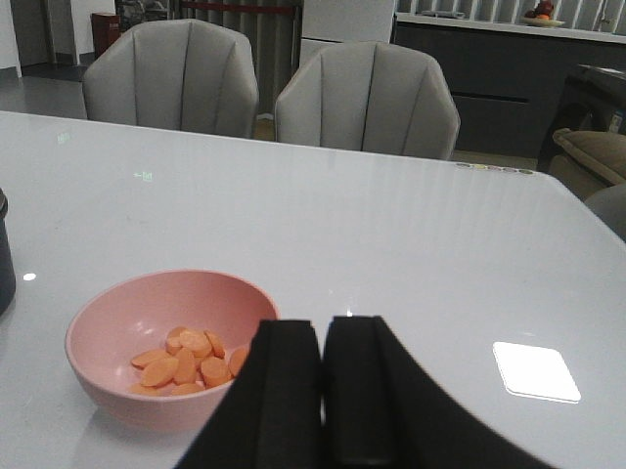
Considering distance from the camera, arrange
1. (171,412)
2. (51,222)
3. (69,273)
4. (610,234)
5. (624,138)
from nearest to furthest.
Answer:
1. (171,412)
2. (69,273)
3. (51,222)
4. (610,234)
5. (624,138)

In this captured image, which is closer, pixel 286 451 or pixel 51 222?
pixel 286 451

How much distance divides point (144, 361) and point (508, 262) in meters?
0.413

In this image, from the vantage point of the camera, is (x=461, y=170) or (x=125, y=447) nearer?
(x=125, y=447)

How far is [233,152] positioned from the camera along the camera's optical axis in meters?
0.843

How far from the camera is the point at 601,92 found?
180.6cm

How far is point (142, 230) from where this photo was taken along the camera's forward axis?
1.823 feet

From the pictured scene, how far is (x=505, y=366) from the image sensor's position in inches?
15.70

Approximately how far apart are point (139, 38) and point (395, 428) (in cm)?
147.0

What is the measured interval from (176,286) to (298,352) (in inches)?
11.75

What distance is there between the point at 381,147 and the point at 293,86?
0.290m

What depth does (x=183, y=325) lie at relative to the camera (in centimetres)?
38.2

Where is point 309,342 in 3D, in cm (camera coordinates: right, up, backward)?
(0.0, -2.7, -10.7)

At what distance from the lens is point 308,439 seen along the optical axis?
8.0cm

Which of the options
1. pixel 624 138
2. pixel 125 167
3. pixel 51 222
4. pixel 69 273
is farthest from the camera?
pixel 624 138

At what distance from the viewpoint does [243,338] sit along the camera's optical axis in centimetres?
37.7

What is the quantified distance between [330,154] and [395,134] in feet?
1.592

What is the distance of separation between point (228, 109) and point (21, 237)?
0.882m

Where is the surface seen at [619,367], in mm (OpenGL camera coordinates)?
(262, -122, -411)

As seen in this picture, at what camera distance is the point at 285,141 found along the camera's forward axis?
4.161 ft

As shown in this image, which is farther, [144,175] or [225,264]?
[144,175]

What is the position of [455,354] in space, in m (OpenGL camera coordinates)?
(0.122, -0.110, -0.407)

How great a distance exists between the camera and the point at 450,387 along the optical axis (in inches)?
14.60
